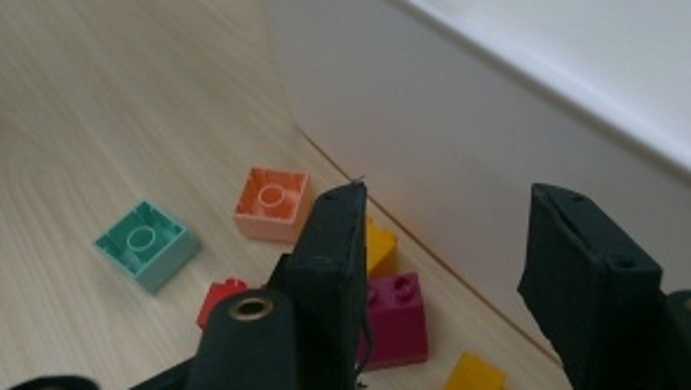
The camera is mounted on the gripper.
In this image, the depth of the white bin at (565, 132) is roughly 0.124 meters.
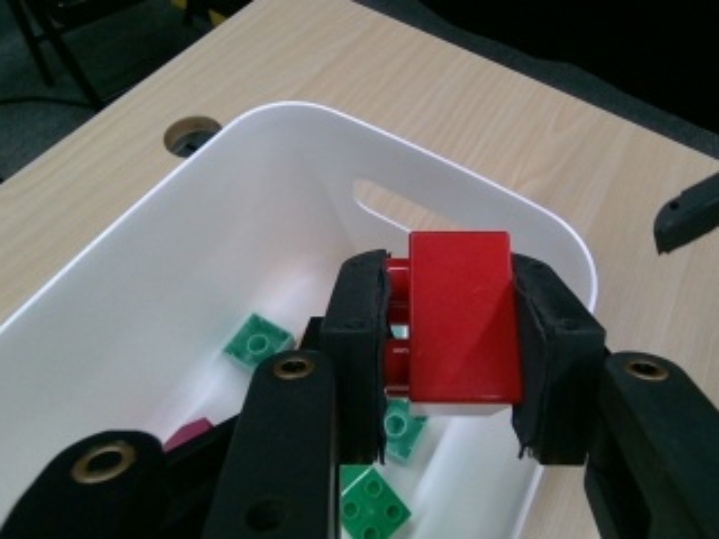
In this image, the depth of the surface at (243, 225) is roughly 0.275 meters.
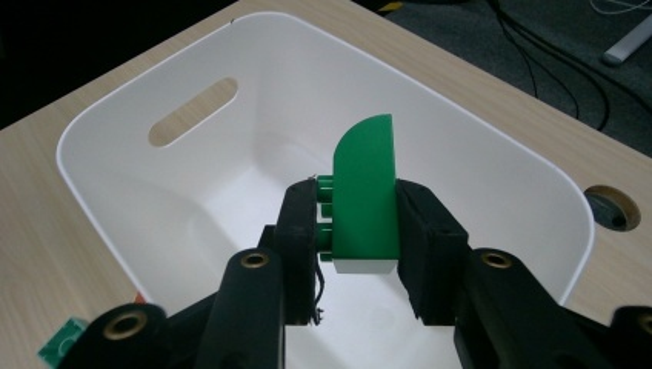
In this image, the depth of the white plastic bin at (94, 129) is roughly 0.208 meters.
